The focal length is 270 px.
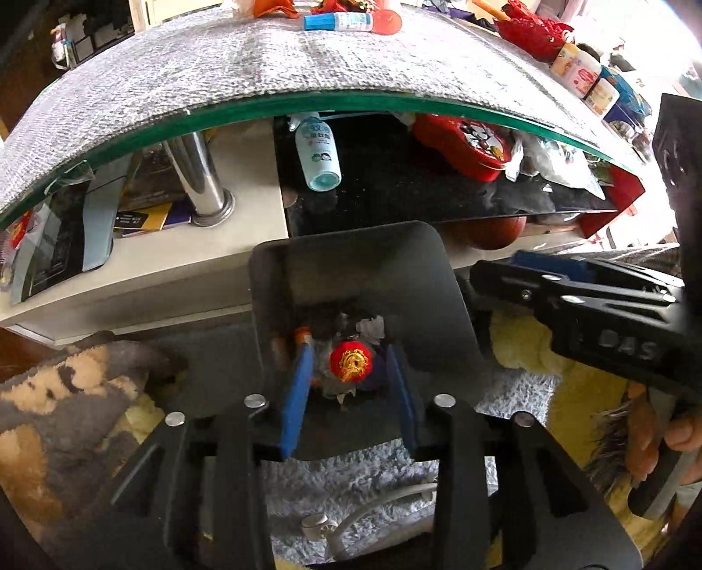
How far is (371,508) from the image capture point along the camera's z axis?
0.333 meters

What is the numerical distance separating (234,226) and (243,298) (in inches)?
5.08

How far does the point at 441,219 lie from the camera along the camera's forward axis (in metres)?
0.310

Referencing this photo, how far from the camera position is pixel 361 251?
0.820ft

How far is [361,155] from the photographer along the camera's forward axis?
0.325 m

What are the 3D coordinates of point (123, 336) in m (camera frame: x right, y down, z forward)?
(-0.392, 0.093, 0.331)

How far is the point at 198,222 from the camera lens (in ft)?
0.782

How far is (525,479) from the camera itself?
0.042 m

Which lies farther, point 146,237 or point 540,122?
point 146,237

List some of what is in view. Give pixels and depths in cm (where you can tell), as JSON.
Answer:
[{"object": "blue-capped tube", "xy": [338, 20]}, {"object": "dark grey trash bin", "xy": [351, 262], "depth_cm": 24.4}, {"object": "grey mat", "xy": [306, 61], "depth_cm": 11.5}, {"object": "red tin", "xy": [464, 145], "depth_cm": 30.8}, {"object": "orange wrapper", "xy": [303, 336]}, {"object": "lotion bottle", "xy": [317, 153], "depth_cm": 26.4}]

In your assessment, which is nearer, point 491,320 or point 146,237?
point 146,237

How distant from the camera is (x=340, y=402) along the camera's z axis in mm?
201

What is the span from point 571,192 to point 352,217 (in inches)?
19.95

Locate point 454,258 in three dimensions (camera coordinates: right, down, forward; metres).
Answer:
(0.185, -0.044, 0.465)

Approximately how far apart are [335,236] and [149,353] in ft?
0.870

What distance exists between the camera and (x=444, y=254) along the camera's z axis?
26.0 centimetres

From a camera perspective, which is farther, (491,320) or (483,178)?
(491,320)

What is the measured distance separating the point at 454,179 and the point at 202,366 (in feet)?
1.564
